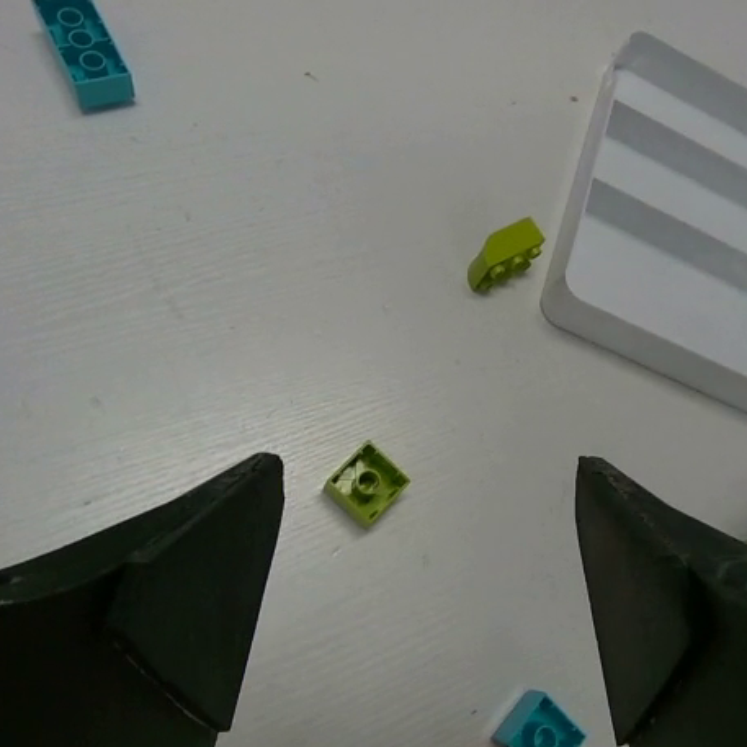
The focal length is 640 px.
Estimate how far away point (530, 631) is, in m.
0.356
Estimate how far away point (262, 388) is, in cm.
35.5
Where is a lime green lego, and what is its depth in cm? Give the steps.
Pixel: (510, 249)
Edge pixels: (467, 274), (542, 233)
Apparent span = sqrt((542 - 467)^2 + (274 - 233)^2) = 85 px
Physical span ≈ 5.4 cm
Distance from the camera = focal length * physical span / apparent span = 640 * 5.4 / 85 = 40.7 cm
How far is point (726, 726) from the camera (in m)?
0.074
